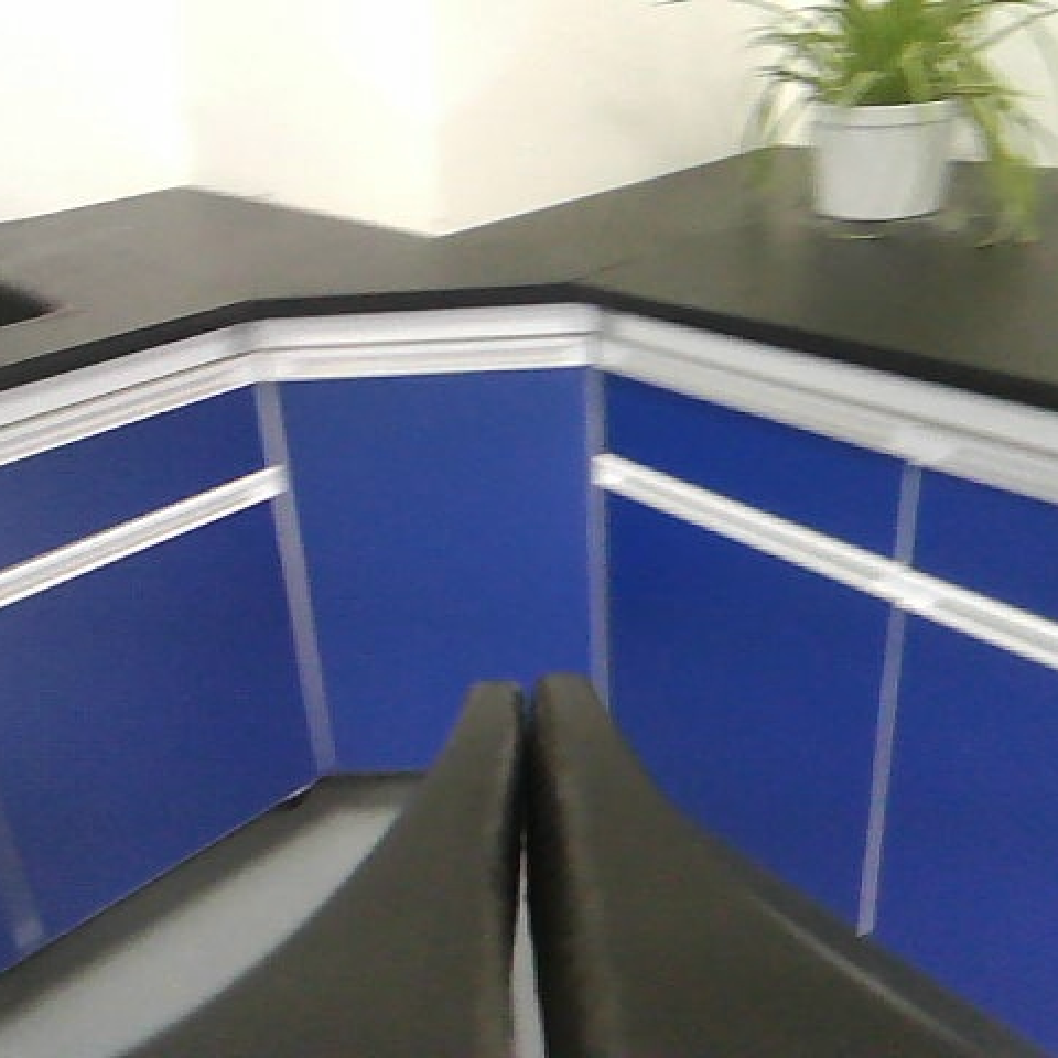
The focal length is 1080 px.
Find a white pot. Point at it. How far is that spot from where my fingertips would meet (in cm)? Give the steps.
Where the fingertips would meet: pixel (527, 751), depth ≈ 12.0 cm
White pot: pixel (882, 155), depth ≈ 126.5 cm
Ahead = object depth - fingertip depth = 126.5 - 12.0 = 114.5 cm
Right of the fingertips ≈ 41.4 cm
Down from the fingertips ≈ -40.8 cm
Distance = √(ahead² + right² + down²) = √(114.5² + 41.4² + (-40.8)²) = 128.4 cm
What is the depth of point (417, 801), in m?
0.090
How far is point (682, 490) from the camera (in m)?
1.178
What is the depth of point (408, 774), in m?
1.552
